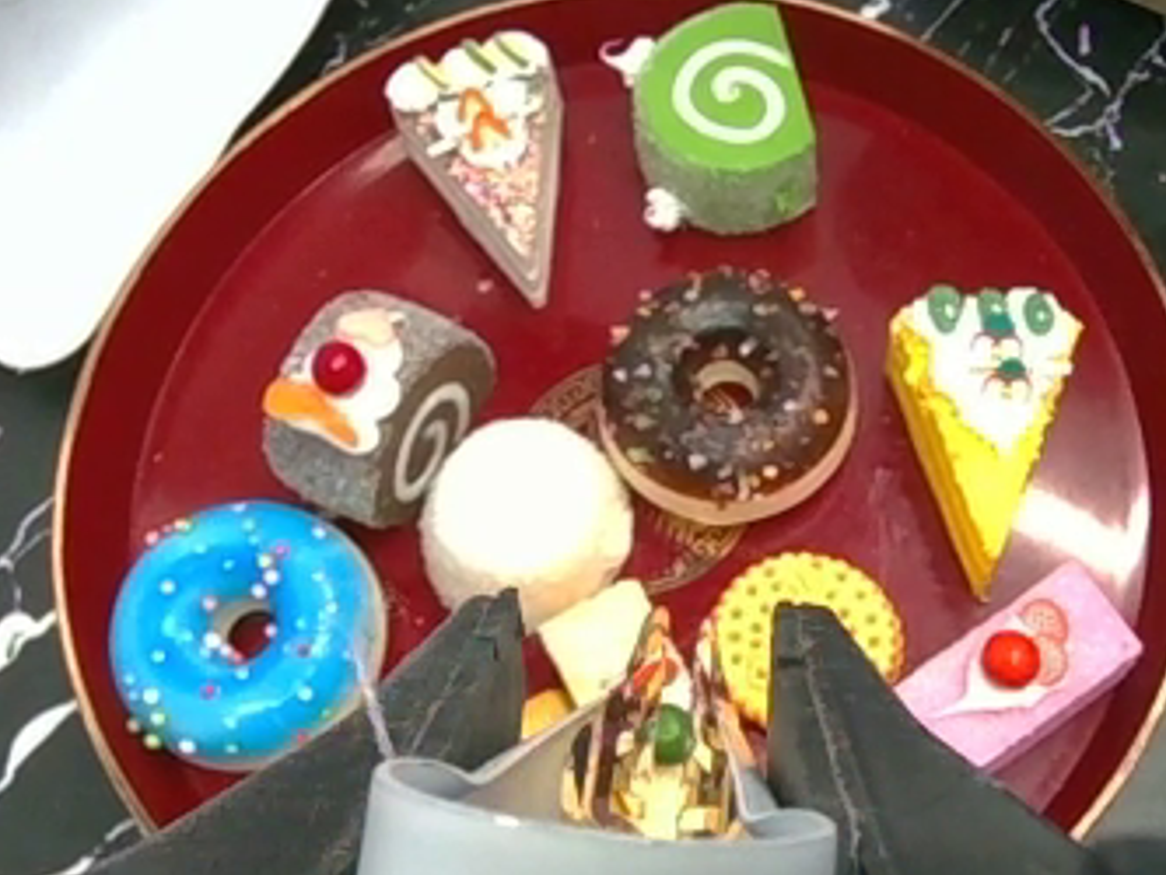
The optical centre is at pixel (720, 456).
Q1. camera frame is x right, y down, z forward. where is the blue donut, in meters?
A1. (-0.122, 0.043, 0.392)

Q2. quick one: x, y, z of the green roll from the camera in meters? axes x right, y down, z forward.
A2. (0.002, -0.095, 0.425)

